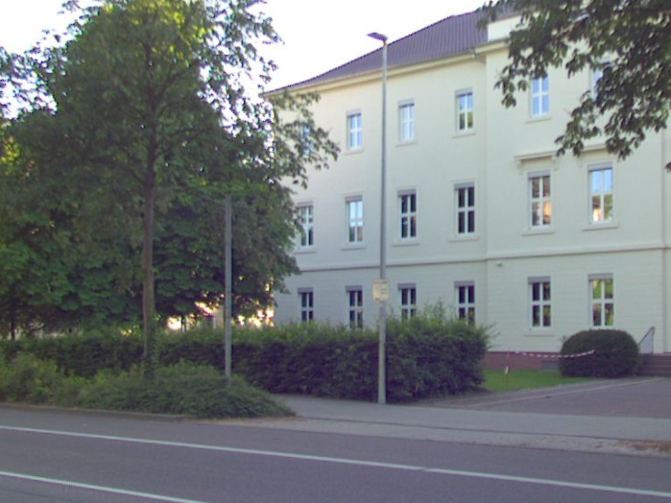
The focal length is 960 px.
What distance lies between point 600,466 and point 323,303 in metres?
34.1

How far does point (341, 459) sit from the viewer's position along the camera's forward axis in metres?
11.9

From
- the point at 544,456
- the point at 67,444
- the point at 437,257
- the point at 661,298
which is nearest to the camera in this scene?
the point at 544,456

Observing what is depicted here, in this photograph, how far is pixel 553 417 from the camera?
19840 mm

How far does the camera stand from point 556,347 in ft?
120

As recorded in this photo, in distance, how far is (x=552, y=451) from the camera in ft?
43.1

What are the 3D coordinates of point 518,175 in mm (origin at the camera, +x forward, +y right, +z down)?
(38349, 7363, -2953)

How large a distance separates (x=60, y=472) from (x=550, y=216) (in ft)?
96.1

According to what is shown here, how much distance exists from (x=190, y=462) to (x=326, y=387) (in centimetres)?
1223

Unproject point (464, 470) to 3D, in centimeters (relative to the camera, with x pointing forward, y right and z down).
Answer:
(1086, 148, 245)

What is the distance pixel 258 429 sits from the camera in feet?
55.4

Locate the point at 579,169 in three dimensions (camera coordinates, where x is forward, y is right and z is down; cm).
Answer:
(3657, 930, -302)

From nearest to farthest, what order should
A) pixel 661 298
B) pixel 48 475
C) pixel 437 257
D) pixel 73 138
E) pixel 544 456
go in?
1. pixel 48 475
2. pixel 544 456
3. pixel 73 138
4. pixel 661 298
5. pixel 437 257

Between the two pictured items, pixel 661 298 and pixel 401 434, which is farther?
pixel 661 298

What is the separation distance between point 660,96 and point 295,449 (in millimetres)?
6706

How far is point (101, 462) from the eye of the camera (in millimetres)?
11381

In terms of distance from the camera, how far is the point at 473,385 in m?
24.9

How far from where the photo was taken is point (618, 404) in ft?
72.2

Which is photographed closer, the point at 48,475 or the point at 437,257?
the point at 48,475

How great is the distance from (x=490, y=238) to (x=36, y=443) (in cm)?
2755

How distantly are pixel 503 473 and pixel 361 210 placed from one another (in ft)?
111

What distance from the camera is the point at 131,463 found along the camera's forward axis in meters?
11.4

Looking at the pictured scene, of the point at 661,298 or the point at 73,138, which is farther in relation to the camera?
the point at 661,298
